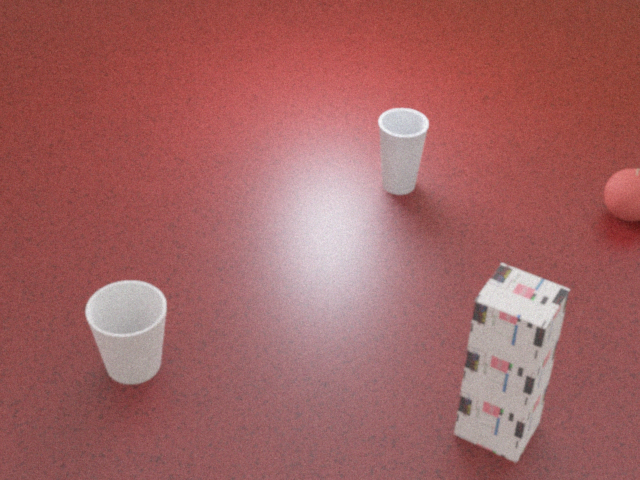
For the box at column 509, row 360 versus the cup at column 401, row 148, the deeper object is the cup.
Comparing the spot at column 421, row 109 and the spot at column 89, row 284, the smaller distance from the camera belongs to the spot at column 89, row 284.
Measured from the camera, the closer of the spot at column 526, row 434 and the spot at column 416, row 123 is the spot at column 526, row 434.
